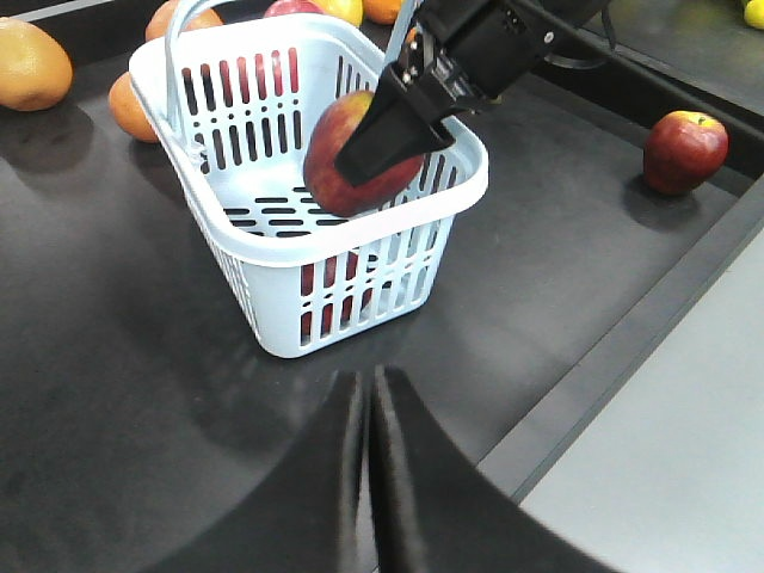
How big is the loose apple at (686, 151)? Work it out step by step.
Physical span ≈ 8.1 cm
Opposite edges: (686, 111), (686, 193)
Span in the image = 193 - 111 = 82 px
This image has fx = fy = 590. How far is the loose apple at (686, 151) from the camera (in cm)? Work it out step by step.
Depth = focal length · physical span / span in the image = 590 · 8.1 / 82 = 58.3 cm
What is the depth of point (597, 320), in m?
0.500
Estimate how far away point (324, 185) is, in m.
0.382
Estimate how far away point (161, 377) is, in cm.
44.2
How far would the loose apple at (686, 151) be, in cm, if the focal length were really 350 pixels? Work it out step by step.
Depth = focal length · physical span / span in the image = 350 · 8.1 / 82 = 34.6 cm
